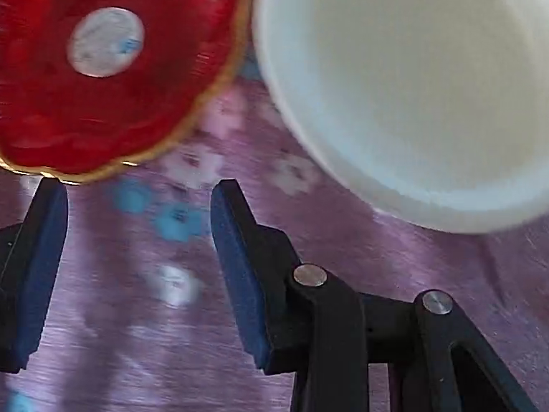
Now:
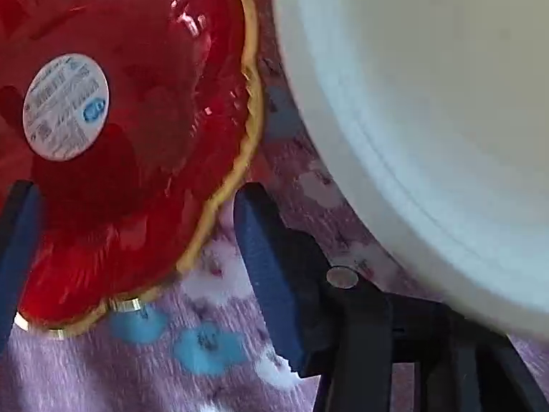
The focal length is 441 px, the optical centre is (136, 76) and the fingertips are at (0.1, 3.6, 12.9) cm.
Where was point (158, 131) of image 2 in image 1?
[170, 65]
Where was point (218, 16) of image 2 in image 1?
[226, 0]
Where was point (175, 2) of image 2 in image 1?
out of view
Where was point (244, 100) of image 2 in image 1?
[232, 53]
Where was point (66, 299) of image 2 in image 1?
[79, 164]
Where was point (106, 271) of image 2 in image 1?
[118, 146]
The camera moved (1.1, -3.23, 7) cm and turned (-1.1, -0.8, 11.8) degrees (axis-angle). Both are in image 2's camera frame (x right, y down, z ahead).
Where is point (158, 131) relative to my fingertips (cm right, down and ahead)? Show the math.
In image 1: (170, 65)
Lens distortion: small
Corrected for the turn = (170, 65) rotated by (1.1, 0.8, -11.8) degrees = (172, 49)
Parallax in y = 49 - 131 = -82 px
Pixels from centre = 49 - 76 = -27 px
Depth = (focal length * move down - pixels from centre * move ahead) / parallax = (441 * (-3.23) - (-27) * 7) / (-82) = (-1424.43 - (-189)) / (-82) = -1235.43 / (-82) = 15.1 cm
Right of the camera = (x - centre x) * depth / focal length = (158 - 136) * 15.1 / 441 = 0.8 cm
Down from the camera = (y - centre y) * depth / focal length = (131 - 76) * 15.1 / 441 = 1.9 cm
From the fingertips = (right, down, depth) - fingertips = (0.8, 1.9, 15.1) - (0.1, 3.6, 12.9) = (0.7, -1.7, 2.2) cm
Is that point where the fingertips would close? no
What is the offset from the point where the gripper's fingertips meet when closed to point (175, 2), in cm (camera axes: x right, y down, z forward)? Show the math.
In image 1: out of view, so can't triangulate
Depth: about 15.5 cm
Right of the camera = (x - centre x) * depth / focal length = (175 - 136) * 15.5 / 441 = 1.4 cm
Down from the camera = (y - centre y) * depth / focal length = (2 - 76) * 15.5 / 441 = -2.6 cm
From the fingertips = (right, down, depth) - fingertips = (1.4, -2.6, 15.5) - (0.1, 3.6, 12.9) = (1.3, -6.2, 2.6) cm
Is that point where the fingertips would close? no
